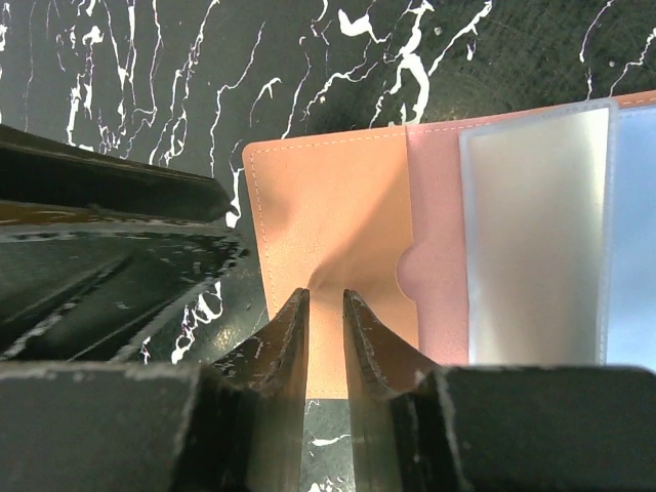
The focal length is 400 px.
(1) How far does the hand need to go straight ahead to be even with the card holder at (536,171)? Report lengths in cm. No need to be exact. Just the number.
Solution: 1
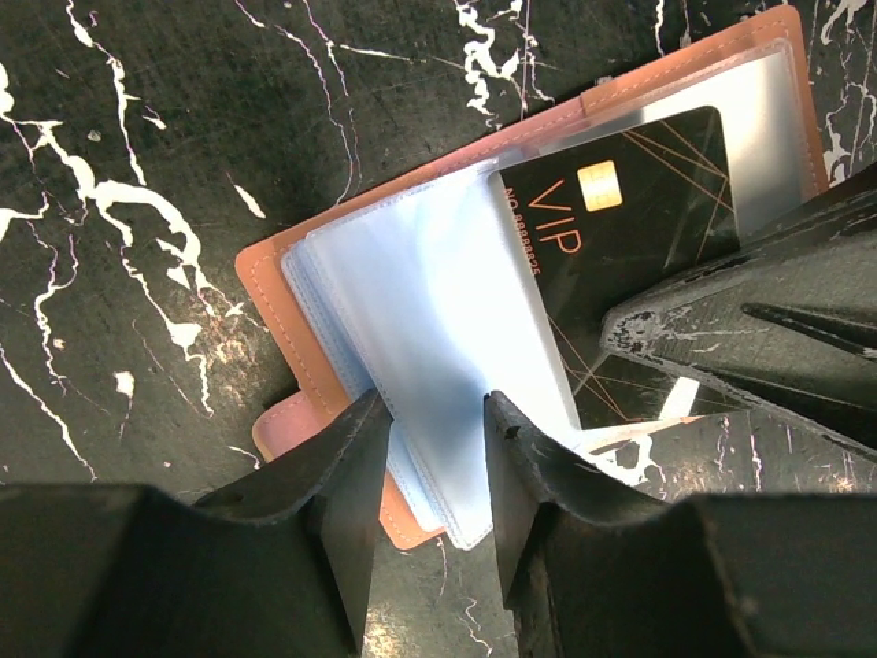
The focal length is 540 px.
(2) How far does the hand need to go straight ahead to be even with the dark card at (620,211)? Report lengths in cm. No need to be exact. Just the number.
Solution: 3
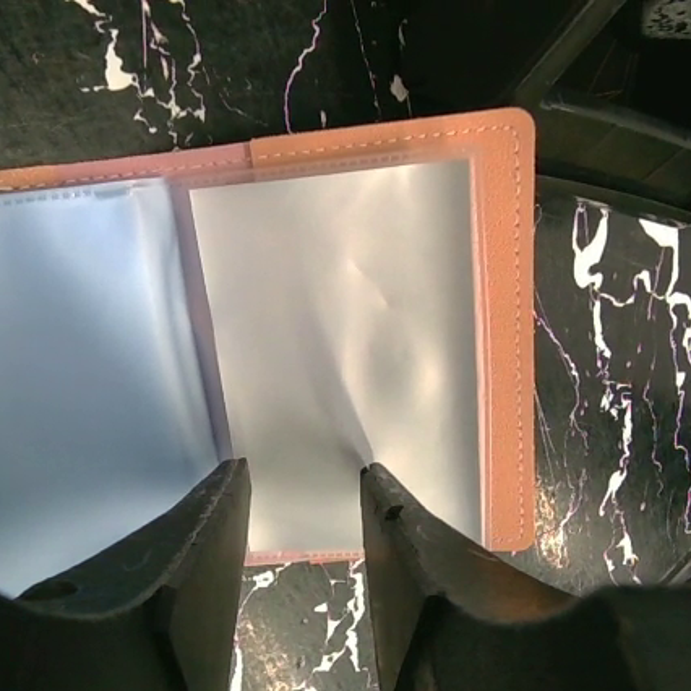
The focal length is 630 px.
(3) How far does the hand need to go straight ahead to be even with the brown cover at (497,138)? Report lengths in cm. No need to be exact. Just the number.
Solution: 4
